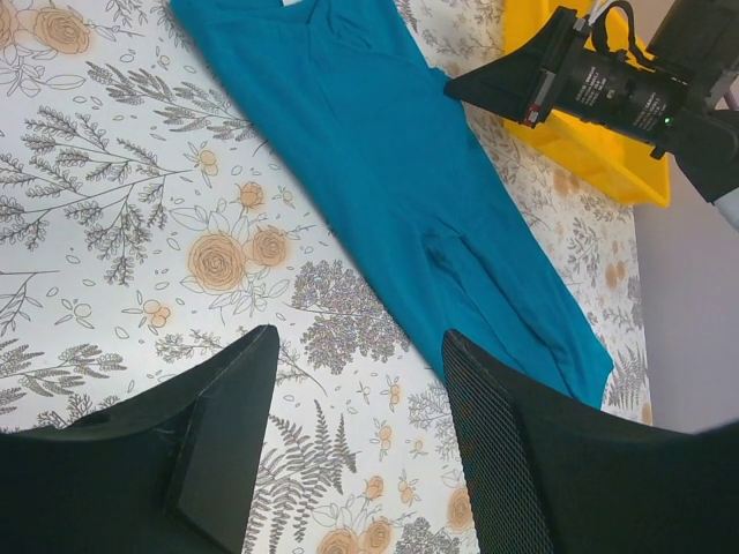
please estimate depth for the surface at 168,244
0.29 m
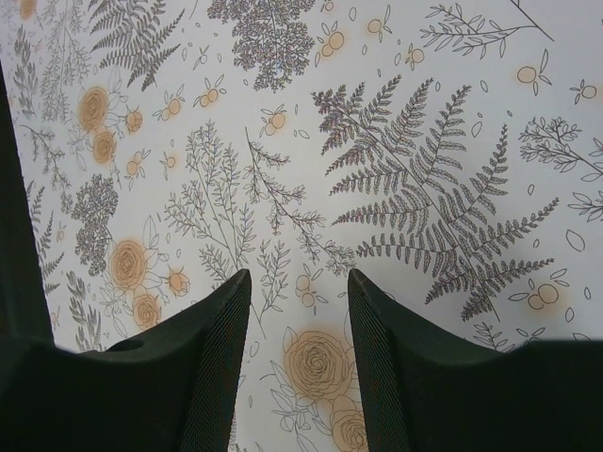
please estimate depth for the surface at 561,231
0.17 m
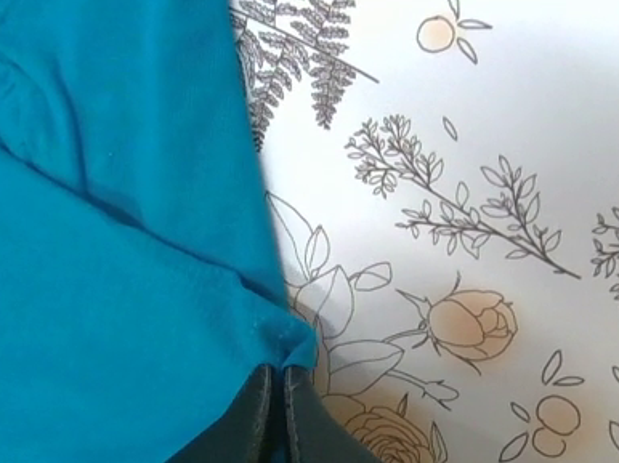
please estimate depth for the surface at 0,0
0.20 m
